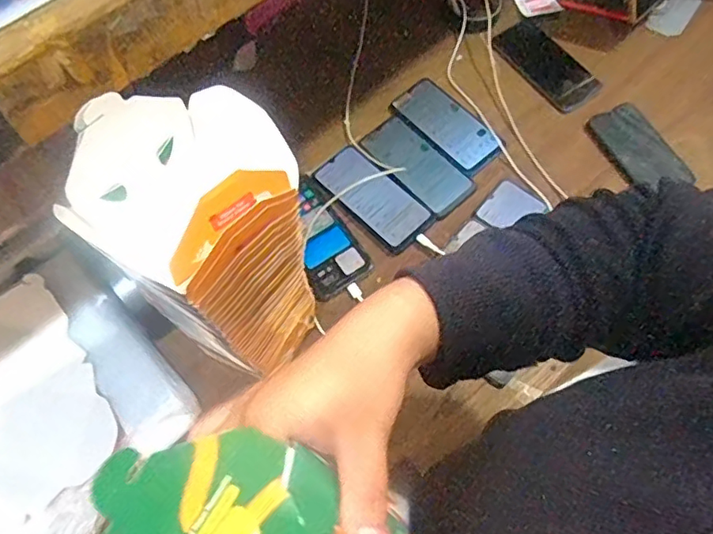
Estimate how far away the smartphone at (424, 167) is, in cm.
76.1
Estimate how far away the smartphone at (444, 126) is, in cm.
79.2
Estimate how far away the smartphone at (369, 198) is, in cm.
75.1
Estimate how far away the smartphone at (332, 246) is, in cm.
73.0
